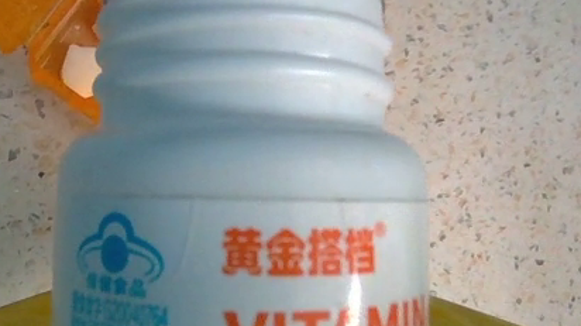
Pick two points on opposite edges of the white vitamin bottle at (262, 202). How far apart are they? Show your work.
True span ≈ 4.2 cm
Edge pixels: (58, 202), (426, 202)
Apparent span = 426 - 58 = 368 px
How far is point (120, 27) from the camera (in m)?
0.062
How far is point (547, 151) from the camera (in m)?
0.207
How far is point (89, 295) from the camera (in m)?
0.055
